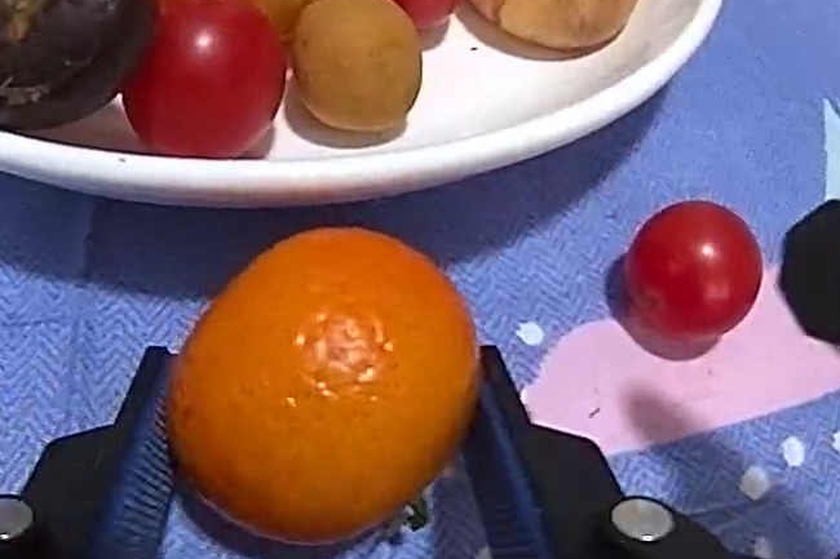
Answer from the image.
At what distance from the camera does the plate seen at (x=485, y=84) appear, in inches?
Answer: 6.9 in
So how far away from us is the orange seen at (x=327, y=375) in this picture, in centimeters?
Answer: 9.3 cm
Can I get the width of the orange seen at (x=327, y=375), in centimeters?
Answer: 4.3 cm
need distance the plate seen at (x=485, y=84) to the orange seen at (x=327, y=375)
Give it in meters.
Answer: 0.100 m
